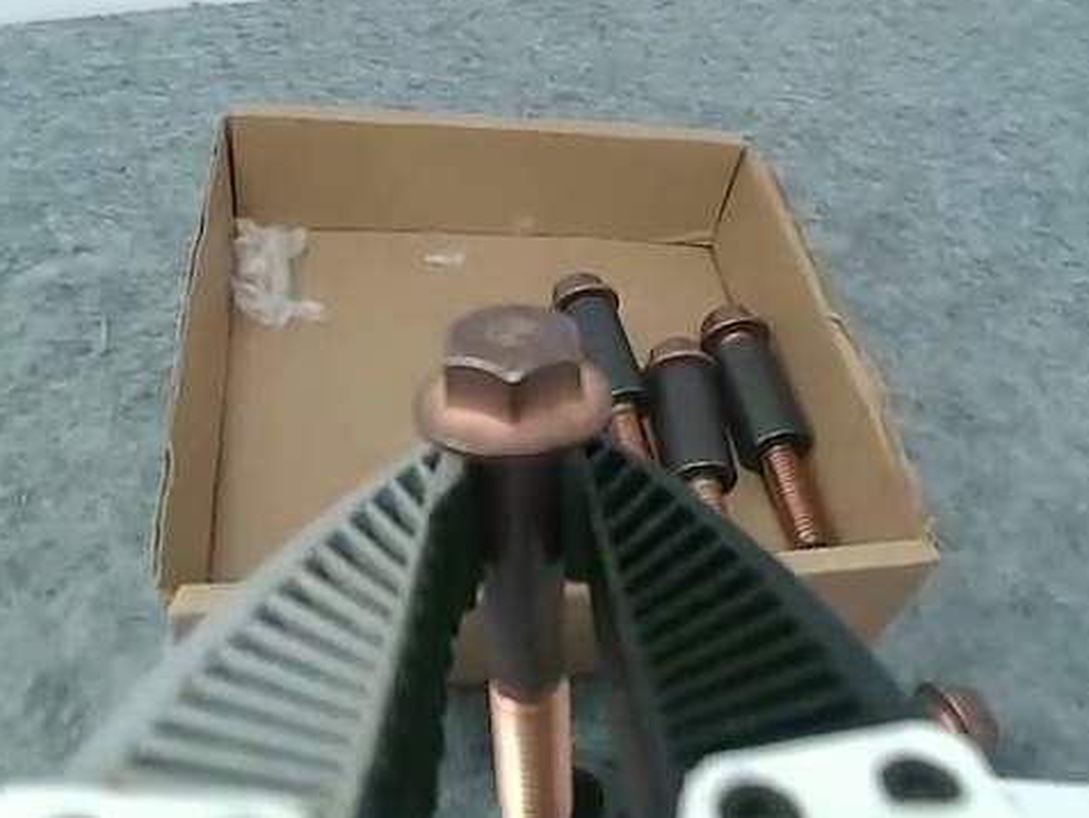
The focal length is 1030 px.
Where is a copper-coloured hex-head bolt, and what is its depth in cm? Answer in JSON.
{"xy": [765, 421], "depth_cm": 26.6}
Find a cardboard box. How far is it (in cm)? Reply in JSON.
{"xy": [437, 218], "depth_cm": 31.6}
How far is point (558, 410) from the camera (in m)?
0.107
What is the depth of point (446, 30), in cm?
42.9
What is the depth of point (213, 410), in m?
0.244
